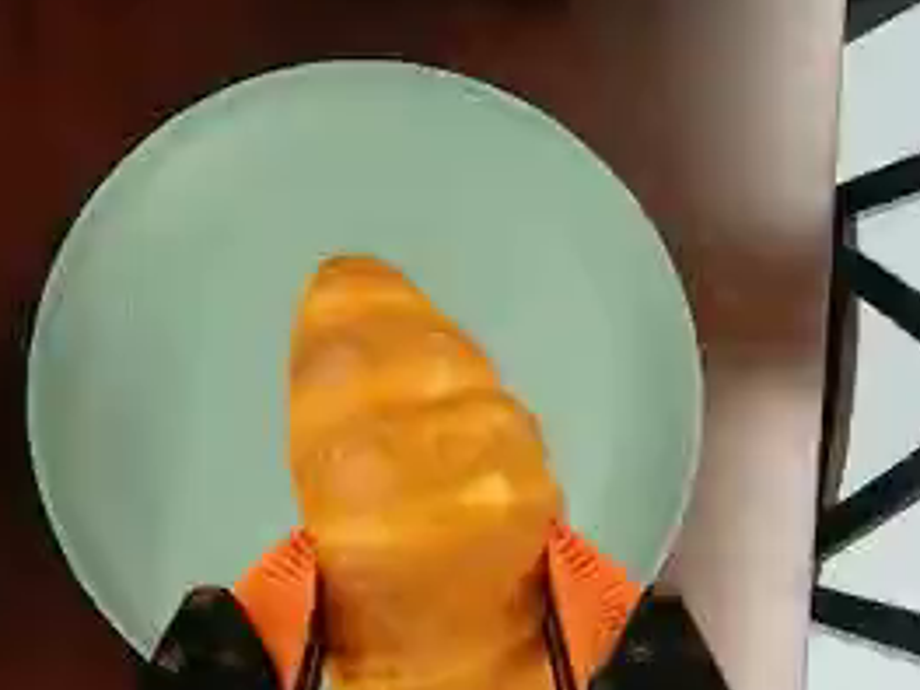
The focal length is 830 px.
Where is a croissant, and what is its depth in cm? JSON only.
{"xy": [421, 471], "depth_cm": 16.6}
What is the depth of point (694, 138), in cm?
37.1
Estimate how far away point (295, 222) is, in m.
0.32
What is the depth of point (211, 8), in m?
0.33
